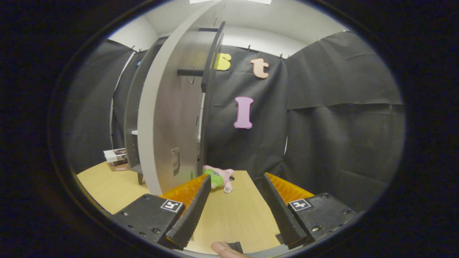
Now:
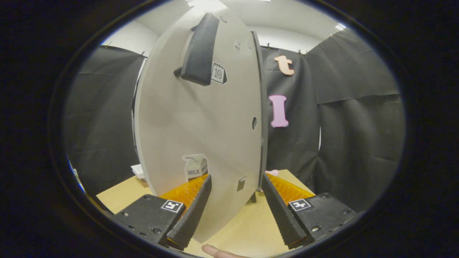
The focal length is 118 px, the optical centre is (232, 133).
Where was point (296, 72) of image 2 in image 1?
[271, 76]
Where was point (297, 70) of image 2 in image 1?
[273, 73]
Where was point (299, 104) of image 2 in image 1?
[267, 107]
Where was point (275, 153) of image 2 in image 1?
[236, 154]
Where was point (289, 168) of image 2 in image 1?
[250, 170]
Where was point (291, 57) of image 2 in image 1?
[269, 60]
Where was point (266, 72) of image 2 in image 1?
[238, 74]
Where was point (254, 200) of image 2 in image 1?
hidden
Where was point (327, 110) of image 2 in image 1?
[296, 116]
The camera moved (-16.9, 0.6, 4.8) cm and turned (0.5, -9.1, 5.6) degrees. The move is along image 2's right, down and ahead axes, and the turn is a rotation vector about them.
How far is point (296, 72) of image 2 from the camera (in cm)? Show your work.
Same point in image 1: (271, 76)
Lens distortion: too large to triangulate
Depth by eye ≈ 92.4 cm
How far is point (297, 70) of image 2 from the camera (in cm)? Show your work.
Same point in image 1: (273, 73)
Lens distortion: too large to triangulate
Depth by eye ≈ 91.9 cm
